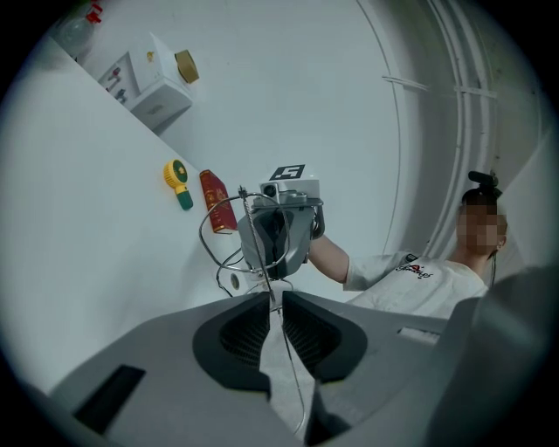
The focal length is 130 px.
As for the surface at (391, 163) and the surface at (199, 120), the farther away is the surface at (391, 163).
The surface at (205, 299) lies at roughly 28.6 cm from the camera.
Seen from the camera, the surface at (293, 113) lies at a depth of 58.8 cm.
